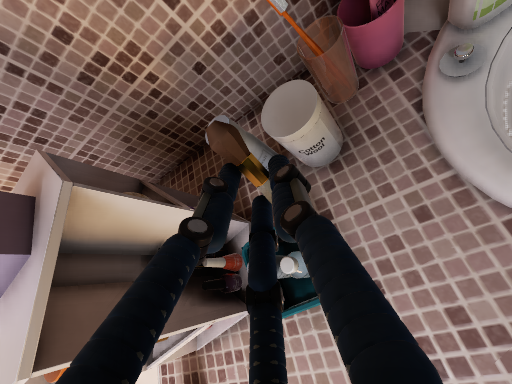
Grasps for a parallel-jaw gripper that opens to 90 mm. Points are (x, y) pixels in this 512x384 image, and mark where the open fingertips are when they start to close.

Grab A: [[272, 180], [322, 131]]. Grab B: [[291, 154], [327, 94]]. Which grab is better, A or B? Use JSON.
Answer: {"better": "B", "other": "finger_hits_object"}

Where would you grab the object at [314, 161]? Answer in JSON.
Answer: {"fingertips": [[273, 142], [323, 95]]}

